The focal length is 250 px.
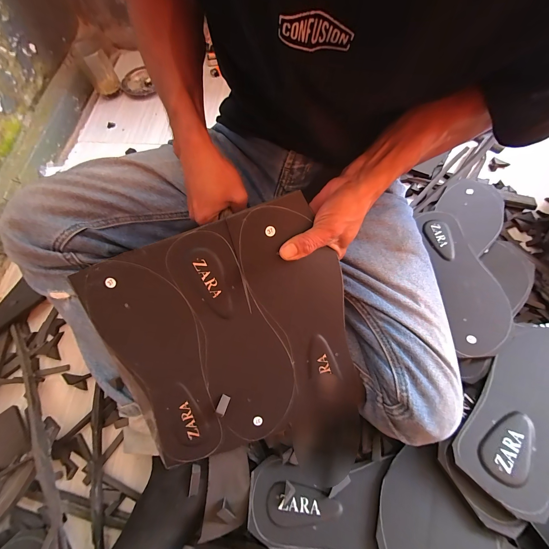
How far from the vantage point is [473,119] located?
0.850ft

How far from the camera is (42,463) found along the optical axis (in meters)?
0.298

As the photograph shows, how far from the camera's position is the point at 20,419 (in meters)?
0.358

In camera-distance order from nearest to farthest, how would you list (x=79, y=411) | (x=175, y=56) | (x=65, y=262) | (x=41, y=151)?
(x=175, y=56)
(x=65, y=262)
(x=79, y=411)
(x=41, y=151)

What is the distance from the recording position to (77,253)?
0.304m

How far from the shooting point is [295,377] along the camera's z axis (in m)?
0.288

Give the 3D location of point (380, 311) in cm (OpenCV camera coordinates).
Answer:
(12.4, 4.3, 28.9)

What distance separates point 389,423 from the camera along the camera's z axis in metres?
0.270

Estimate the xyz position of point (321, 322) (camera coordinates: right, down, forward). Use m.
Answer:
(0.053, 0.054, 0.281)

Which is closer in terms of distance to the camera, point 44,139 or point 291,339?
point 291,339

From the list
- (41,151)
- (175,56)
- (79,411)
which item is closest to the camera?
(175,56)

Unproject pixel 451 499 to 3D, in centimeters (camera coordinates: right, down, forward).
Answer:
(18.6, 23.6, 25.9)

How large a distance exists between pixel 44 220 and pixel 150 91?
0.550 meters

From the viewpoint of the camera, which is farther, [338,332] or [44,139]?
[44,139]

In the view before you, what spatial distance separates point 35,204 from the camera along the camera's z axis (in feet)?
0.946

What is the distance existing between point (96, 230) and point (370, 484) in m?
0.452

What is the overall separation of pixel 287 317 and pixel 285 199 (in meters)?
0.128

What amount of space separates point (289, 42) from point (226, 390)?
331mm

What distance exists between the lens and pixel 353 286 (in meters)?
0.310

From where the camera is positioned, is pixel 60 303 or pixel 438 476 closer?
pixel 438 476

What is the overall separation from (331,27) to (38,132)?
70.5 cm

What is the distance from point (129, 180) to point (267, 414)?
1.144 ft

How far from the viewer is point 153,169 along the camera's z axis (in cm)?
34.2
